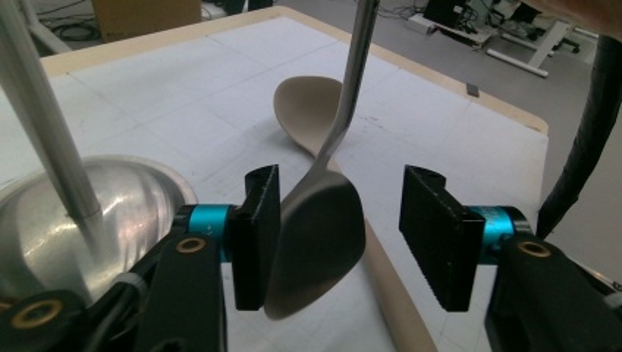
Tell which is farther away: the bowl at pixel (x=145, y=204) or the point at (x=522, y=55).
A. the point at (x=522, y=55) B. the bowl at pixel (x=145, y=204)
A.

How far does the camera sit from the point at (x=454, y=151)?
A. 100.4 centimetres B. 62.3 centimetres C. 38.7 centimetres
C.

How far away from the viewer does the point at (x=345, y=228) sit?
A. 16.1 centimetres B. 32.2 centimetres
A.

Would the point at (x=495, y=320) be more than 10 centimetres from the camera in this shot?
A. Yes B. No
B.

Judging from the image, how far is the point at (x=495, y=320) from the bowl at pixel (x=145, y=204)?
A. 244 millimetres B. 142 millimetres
A.

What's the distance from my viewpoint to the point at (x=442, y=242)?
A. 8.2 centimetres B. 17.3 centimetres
A.

